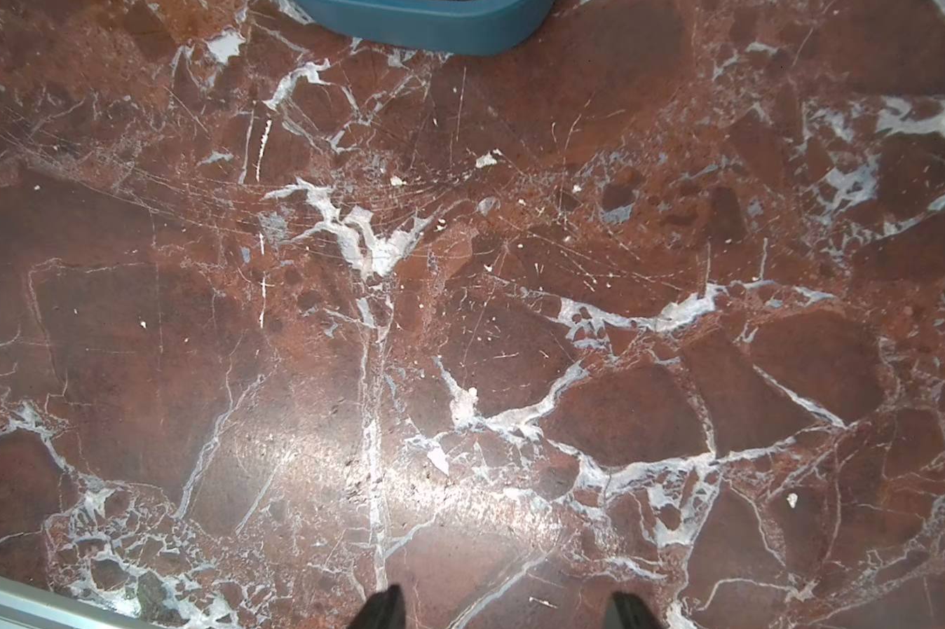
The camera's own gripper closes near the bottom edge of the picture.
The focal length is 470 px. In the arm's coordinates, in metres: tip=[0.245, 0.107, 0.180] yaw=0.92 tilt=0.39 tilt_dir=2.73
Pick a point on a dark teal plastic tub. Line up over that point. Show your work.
Dark teal plastic tub: pixel (359, 2)
Where the gripper would land: (534, 408)
Error right in the picture ≈ -0.070 m
Error up in the picture ≈ 0.169 m
Picture right, in the arm's axes = (cos(yaw), sin(yaw)) = (cos(0.92), sin(0.92)) = (0.606, 0.796)
Picture up, in the arm's axes = (-sin(yaw), cos(yaw)) = (-0.796, 0.606)
Move = error right * picture right + error up * picture up = -0.070 * (0.606, 0.796) + 0.169 * (-0.796, 0.606) = (-0.177, 0.047) m
Target = tip + move = (0.245, 0.107) + (-0.177, 0.047) = (0.068, 0.154) m
Distance to move = sqrt((-0.177)^2 + 0.047^2) = 0.183 m
Lined up before the move (within 0.02 m)? 0.183 >= 0.02, so no
